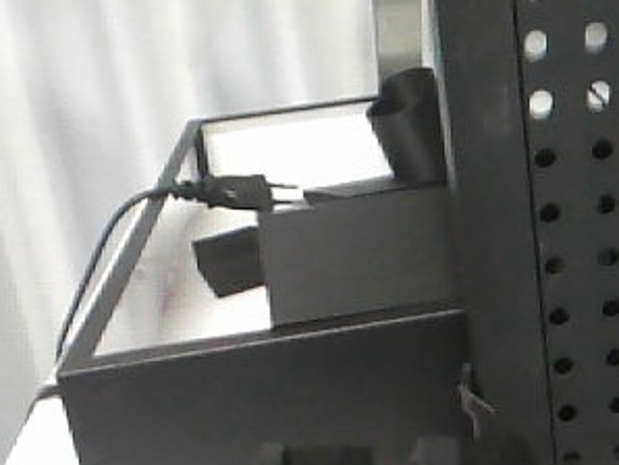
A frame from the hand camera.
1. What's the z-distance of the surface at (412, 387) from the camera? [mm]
334
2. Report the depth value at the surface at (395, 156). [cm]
63.1
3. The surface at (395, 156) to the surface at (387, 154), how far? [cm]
1.4
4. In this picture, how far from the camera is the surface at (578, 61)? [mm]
269
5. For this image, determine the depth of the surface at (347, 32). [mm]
1014
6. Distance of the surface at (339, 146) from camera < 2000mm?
yes
